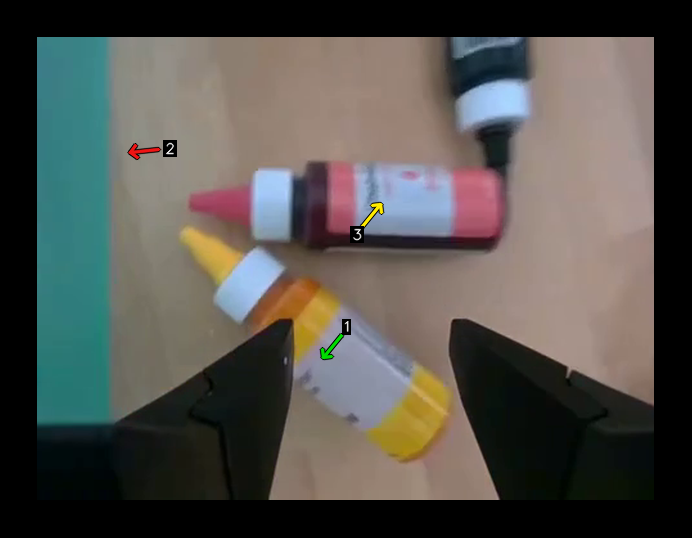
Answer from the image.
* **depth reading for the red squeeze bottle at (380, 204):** 15 centimetres
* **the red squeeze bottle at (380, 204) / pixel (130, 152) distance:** 10 centimetres
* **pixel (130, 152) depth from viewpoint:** 17 centimetres
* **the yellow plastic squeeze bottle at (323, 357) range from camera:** 15 centimetres
